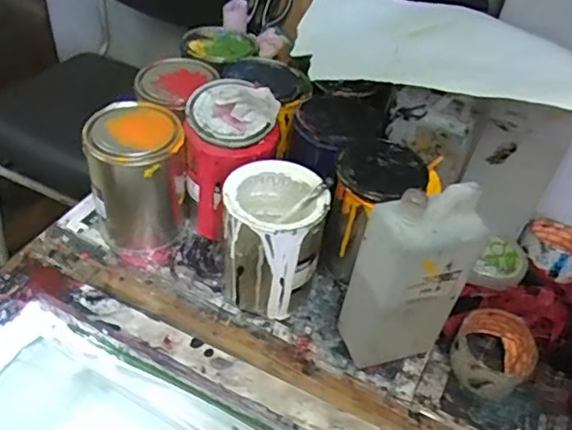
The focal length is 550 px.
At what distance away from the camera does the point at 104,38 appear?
1136mm

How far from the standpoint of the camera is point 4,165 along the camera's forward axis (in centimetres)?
96.9

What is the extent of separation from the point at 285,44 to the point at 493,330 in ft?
1.627

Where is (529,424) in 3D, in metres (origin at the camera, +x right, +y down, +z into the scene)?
(0.250, 0.215, 0.569)

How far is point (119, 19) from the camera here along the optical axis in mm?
1099

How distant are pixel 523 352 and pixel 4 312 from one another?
541mm

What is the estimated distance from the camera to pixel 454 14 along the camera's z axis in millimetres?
771

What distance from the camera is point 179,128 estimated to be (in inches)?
24.66

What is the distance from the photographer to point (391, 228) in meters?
0.474

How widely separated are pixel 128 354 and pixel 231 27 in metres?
0.502

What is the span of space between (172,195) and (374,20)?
0.382 m

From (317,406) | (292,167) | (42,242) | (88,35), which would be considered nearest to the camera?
(317,406)

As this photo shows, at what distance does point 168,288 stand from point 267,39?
1.380 ft

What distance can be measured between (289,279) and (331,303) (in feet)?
0.310

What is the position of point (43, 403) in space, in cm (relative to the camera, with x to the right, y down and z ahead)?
(-22.6, 17.6, 51.7)

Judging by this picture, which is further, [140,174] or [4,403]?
[140,174]

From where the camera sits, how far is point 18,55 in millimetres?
1240

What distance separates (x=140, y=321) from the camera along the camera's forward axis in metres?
0.538

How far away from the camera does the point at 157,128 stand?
0.622 meters

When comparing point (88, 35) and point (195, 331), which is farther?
point (88, 35)

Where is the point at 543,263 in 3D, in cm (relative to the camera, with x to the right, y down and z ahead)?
(31.9, 6.1, 68.7)

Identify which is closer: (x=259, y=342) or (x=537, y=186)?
(x=259, y=342)

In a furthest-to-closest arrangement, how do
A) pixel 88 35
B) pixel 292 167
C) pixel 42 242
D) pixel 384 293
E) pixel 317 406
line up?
pixel 88 35
pixel 42 242
pixel 292 167
pixel 384 293
pixel 317 406
